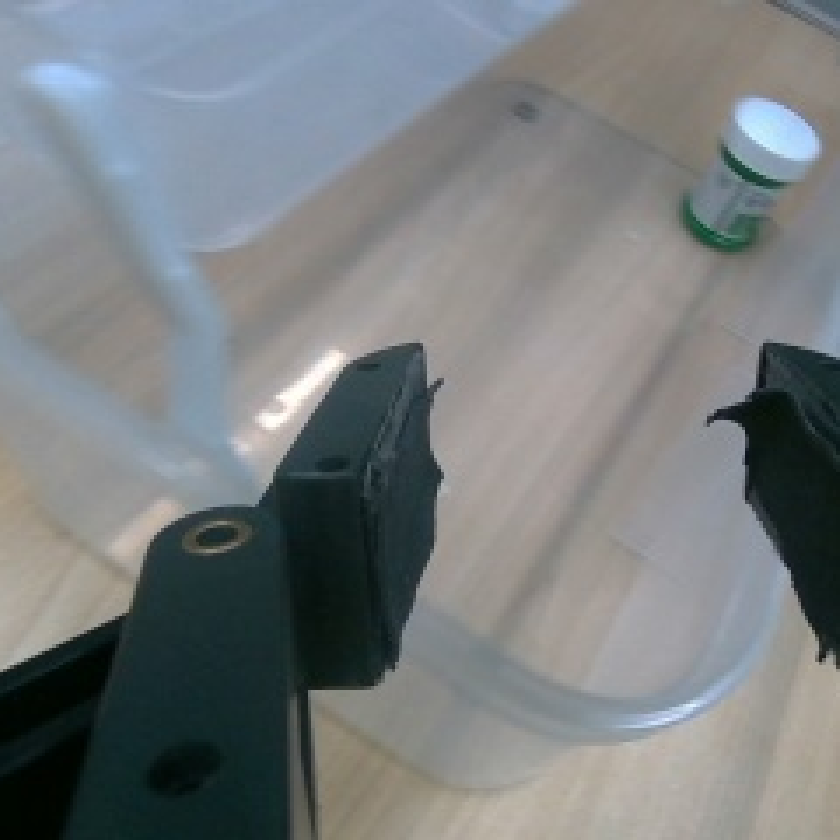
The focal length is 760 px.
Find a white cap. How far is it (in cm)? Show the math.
Location: (771, 141)
Edge pixels: (735, 115), (810, 166)
Apparent size = sqrt((810 - 735)^2 + (166 - 115)^2) = 91 px
True size: about 3.8 cm
Depth = focal length * true size / apparent size = 760 * 3.8 / 91 = 31.7 cm
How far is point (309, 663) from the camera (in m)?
0.08
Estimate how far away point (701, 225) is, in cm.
35.0
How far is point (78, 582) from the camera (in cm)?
20.2
